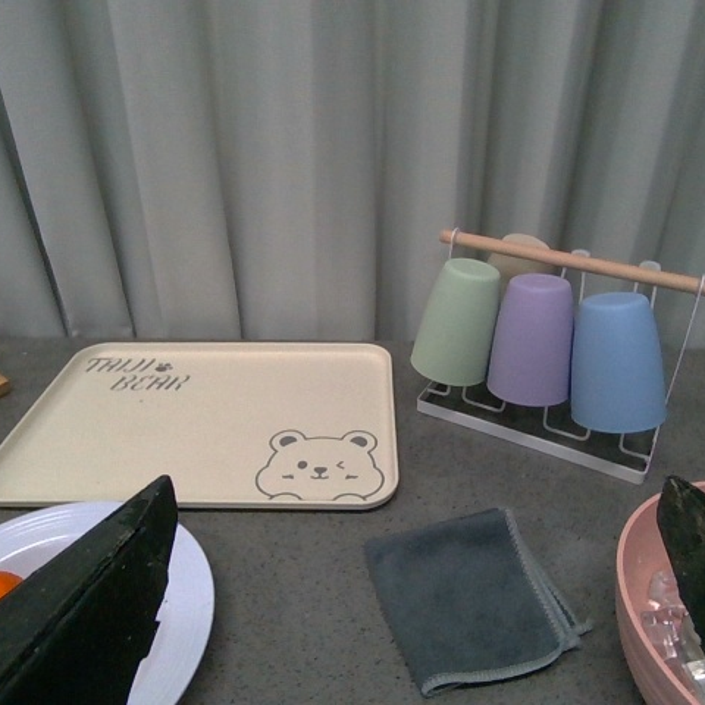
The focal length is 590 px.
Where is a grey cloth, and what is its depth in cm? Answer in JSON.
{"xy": [476, 613], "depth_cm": 40.6}
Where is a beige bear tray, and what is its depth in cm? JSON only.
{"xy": [254, 425], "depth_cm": 60.6}
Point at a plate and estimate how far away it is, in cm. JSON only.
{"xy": [19, 544], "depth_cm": 43.7}
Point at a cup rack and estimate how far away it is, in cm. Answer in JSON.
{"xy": [548, 429], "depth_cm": 58.3}
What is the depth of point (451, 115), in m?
0.622
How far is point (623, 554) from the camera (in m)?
0.341
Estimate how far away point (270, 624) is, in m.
0.408
